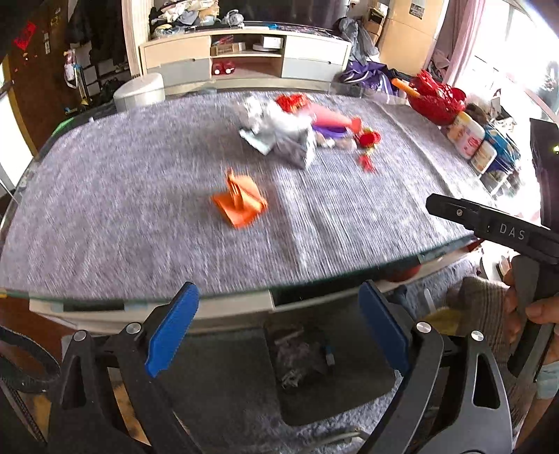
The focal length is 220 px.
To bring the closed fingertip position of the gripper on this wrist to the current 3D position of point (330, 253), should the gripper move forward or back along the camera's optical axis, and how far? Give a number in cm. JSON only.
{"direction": "forward", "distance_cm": 6.4}

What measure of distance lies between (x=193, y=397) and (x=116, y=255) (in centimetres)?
42.9

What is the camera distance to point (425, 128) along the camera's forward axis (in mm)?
426

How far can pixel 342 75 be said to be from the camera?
4.216 ft

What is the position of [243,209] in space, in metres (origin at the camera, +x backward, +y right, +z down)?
(-0.197, -0.034, -0.015)

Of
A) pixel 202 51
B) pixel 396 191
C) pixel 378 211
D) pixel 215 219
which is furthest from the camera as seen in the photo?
pixel 202 51

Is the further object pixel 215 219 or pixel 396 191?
pixel 396 191

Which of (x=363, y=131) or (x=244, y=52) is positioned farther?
(x=244, y=52)

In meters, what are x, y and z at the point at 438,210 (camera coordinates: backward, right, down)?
(-0.143, 0.130, -0.012)

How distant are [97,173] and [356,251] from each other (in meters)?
0.354

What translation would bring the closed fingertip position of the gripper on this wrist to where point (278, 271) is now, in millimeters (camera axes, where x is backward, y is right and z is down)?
(-49, -1, 5)

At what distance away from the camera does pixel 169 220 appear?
195 mm

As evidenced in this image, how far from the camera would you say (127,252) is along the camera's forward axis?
0.169 meters

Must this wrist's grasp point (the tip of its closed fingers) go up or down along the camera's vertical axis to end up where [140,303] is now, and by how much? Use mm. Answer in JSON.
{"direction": "down", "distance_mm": 33}

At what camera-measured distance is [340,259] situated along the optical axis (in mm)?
192

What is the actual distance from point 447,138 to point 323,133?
1.483 ft

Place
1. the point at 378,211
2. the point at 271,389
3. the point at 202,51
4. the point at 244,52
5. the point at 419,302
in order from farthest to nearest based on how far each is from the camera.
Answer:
the point at 244,52 > the point at 202,51 > the point at 419,302 > the point at 271,389 > the point at 378,211

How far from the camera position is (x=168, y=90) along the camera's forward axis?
1130mm

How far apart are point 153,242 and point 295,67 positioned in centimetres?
154.7

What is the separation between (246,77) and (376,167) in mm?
1391

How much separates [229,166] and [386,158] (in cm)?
23.9

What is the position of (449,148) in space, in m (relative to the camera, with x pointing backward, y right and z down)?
(-0.396, 0.431, -0.195)

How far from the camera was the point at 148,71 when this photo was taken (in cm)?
96.6

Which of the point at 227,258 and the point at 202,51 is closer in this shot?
the point at 227,258

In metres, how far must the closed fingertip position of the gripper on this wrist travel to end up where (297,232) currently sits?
0.080

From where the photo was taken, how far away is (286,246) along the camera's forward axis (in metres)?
0.194

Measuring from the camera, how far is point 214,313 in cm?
29.9
